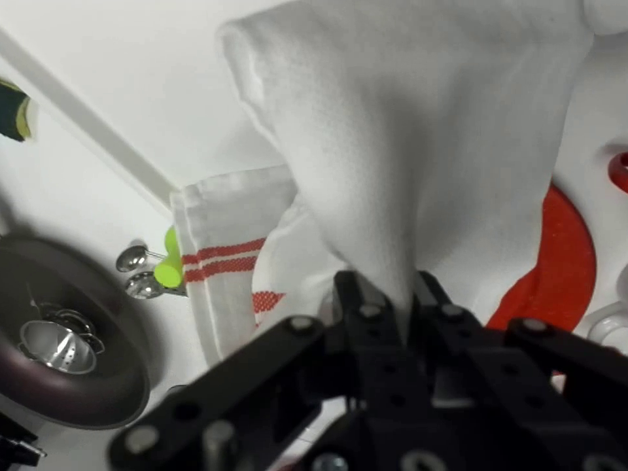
Tell me the distance from the viewpoint to the surface at column 393, row 447. Roughly is fine. Answer in a sentence.
It's 8 cm away.
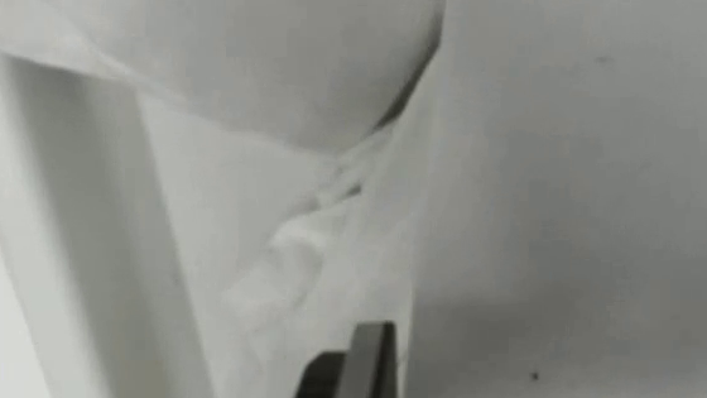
Tell me the distance from the viewpoint to the surface at column 398, row 135. Roughly is fine. Answer in a sentence.
It's 16 cm away.
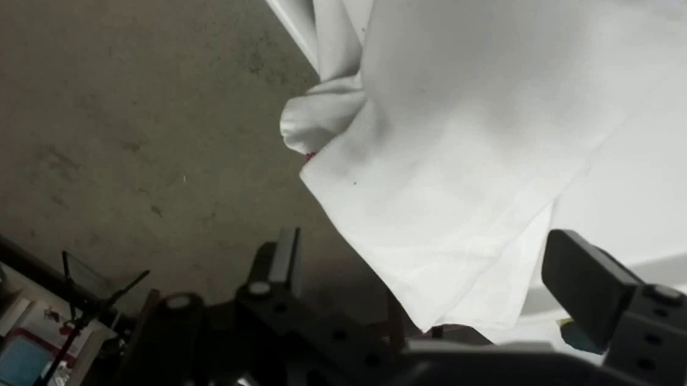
Tell me the distance from the viewpoint to the surface at column 217, row 191. Roughly is fine. Answer in a sentence.
It's 136 cm away.
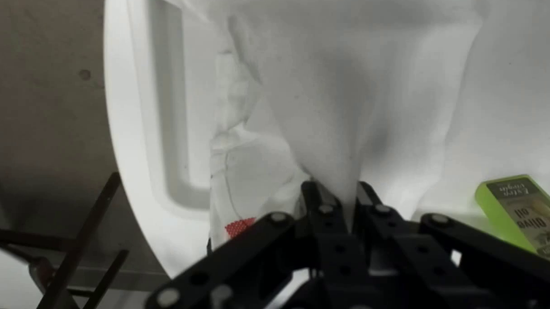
Tell me the distance from the viewpoint to the surface at column 425, row 202. Roughly is fine. Answer in a sentence.
It's 29 cm away.
